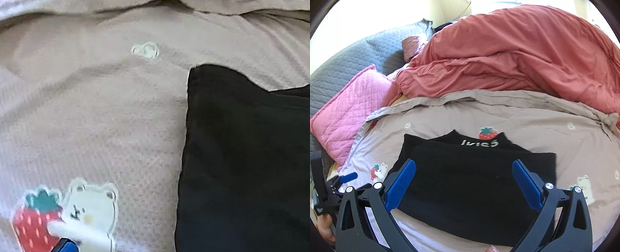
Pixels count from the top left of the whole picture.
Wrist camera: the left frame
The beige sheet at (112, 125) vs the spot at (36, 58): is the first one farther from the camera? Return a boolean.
False
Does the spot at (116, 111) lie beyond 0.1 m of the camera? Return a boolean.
True
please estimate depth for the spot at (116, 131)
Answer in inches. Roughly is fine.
Depth: 11 in.
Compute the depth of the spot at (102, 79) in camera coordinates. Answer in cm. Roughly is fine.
Looks like 31 cm.
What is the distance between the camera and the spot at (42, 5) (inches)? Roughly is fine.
Close to 14 in.
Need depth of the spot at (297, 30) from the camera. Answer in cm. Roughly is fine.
38 cm or so.
